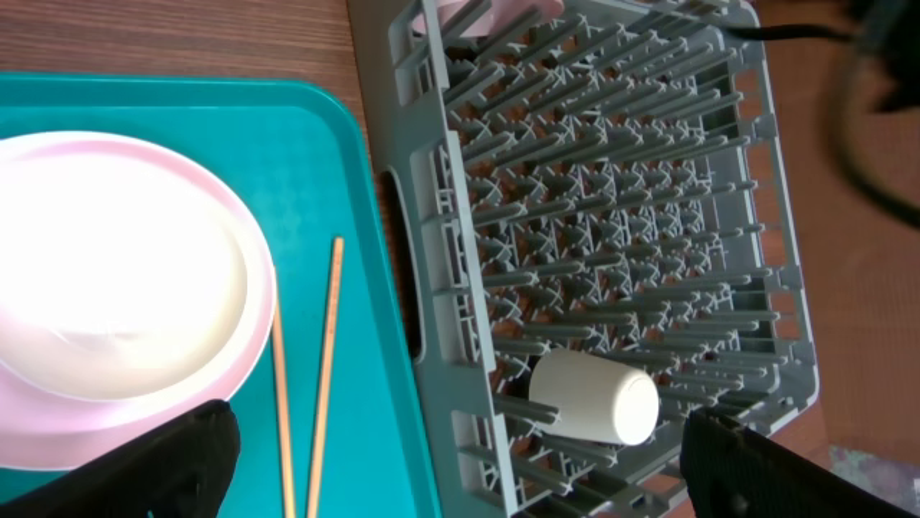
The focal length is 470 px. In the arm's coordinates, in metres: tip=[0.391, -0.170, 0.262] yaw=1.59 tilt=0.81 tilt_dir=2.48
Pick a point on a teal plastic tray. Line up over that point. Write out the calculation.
Teal plastic tray: at (266, 131)
Spot straight below the gripper: (245, 353)
Gap right in the image: about 0.006 m
Gap up in the image: about 0.158 m
Image right, in the arm's axes = (cos(yaw), sin(yaw)) = (cos(1.59), sin(1.59)) = (-0.019, 1.000)
Image up, in the arm's axes = (-sin(yaw), cos(yaw)) = (-1.000, -0.019)
Move = gap right * image right + gap up * image up = 0.006 * (-0.019, 1.000) + 0.158 * (-1.000, -0.019) = (-0.158, 0.003) m
New position = tip + move = (0.391, -0.170) + (-0.158, 0.003) = (0.233, -0.167) m
Length of the move = sqrt((-0.158)^2 + 0.003^2) = 0.158 m
Already lined up (within 0.02 m)? 0.158 >= 0.02, so no
